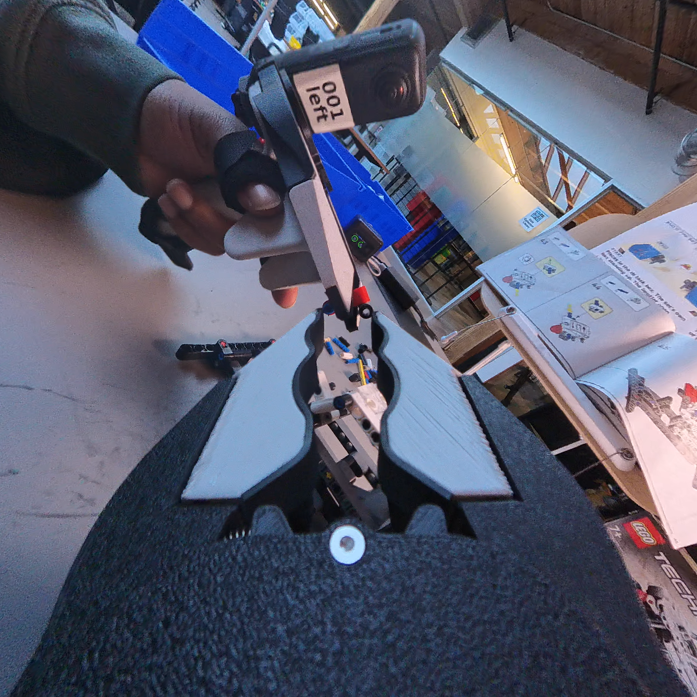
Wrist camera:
Operator: Tell me the distance from the camera to the open instruction booklet at pixel (604, 304). Tell me briefly.
Robot: It's about 0.368 m away.
Operator: Work out which of the spot at (594, 271) and the spot at (375, 304) is closer to the camera. Tell me briefly.
Robot: The nearer one is the spot at (594, 271).
Operator: At what distance from the camera does the spot at (143, 366) appear? Tell me briefly.
Robot: Roughly 0.180 m from the viewpoint.
Operator: Less than 0.1 m between the lens and the spot at (72, 69)? Yes or no?
Robot: No.
